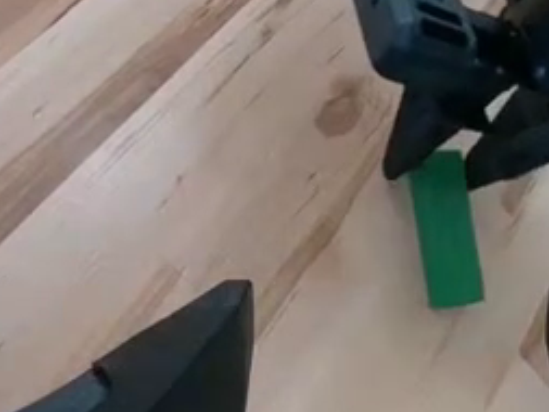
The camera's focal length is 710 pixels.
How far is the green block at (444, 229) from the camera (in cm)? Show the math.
Physical span ≈ 2.7 cm
Endpoints: (417, 234), (471, 225)
Span in pixels = √((471 − 417)² + (234 − 225)²) = 55 px
Distance from the camera = focal length × physical span / span in pixels = 710 × 2.7 / 55 = 34.9 cm
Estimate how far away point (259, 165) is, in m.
0.303
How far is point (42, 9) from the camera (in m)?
0.263
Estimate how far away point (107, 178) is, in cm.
26.6
